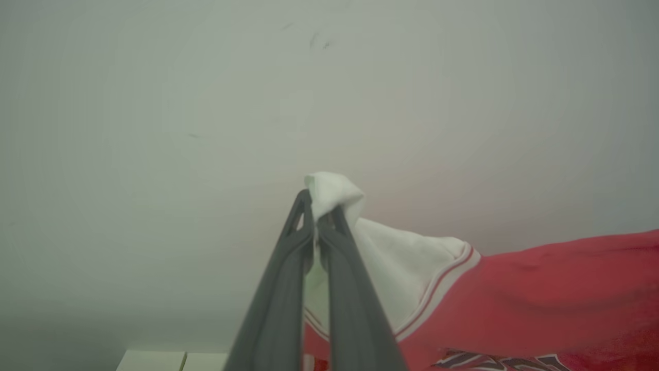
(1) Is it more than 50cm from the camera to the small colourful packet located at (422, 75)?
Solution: I can't find the small colourful packet in this picture.
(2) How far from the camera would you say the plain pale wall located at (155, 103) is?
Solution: I'd estimate 23.5cm.
